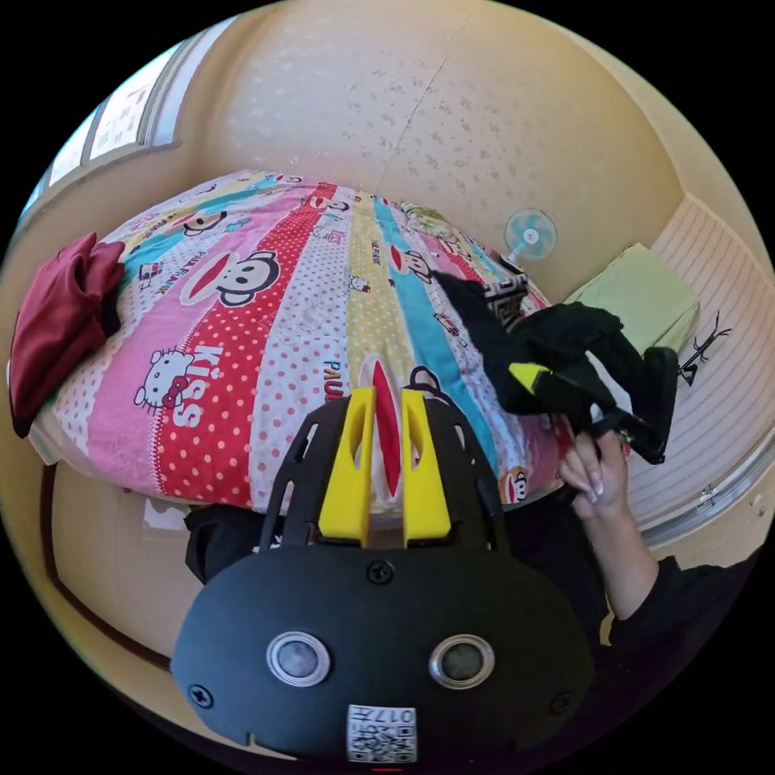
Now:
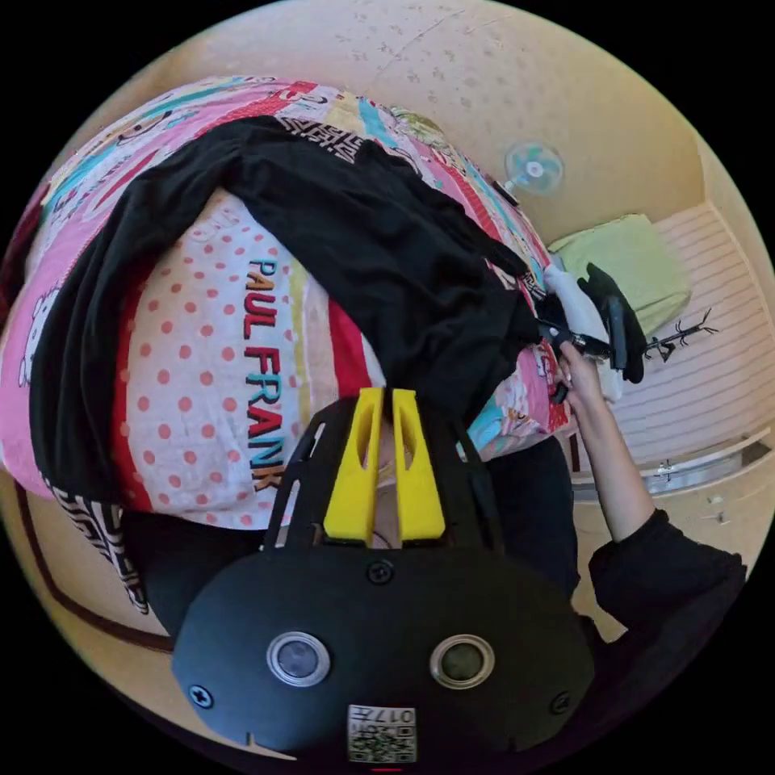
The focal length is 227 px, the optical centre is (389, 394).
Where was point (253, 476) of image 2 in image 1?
hidden
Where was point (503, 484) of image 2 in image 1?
[526, 530]
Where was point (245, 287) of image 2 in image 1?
[323, 377]
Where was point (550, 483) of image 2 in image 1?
[569, 523]
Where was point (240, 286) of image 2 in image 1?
[320, 377]
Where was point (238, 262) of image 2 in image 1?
[317, 361]
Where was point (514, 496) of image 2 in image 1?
[536, 539]
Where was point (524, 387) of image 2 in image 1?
[526, 439]
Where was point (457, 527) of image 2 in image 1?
on the gripper
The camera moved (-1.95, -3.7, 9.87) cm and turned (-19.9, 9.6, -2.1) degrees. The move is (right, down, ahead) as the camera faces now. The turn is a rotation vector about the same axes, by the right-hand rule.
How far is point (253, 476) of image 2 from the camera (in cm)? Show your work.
Match in image 1: hidden, so can't triangulate
Estimated depth: about 12.2 cm
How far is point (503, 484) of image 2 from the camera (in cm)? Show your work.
Match in image 1: (526, 530)
Lens distortion: too large to triangulate
Estimated depth: about 40.8 cm
